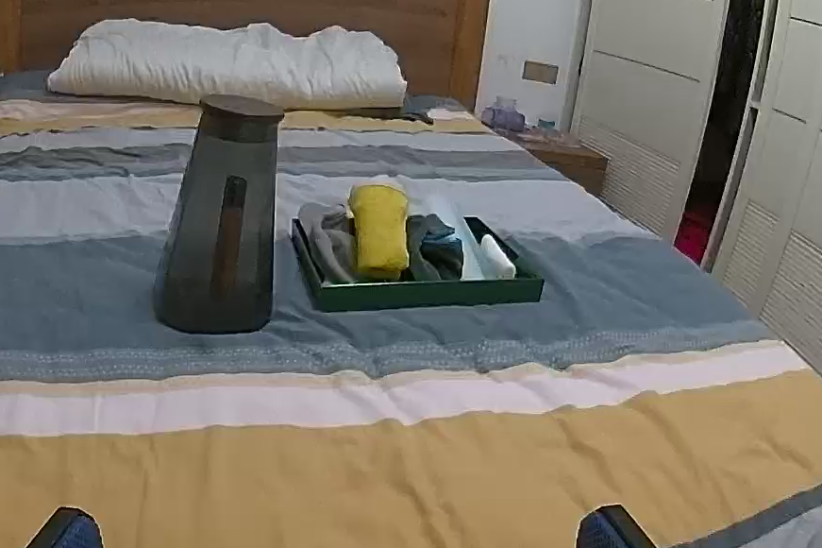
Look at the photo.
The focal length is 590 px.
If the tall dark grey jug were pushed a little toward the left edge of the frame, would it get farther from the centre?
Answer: yes
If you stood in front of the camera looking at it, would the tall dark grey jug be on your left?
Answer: no
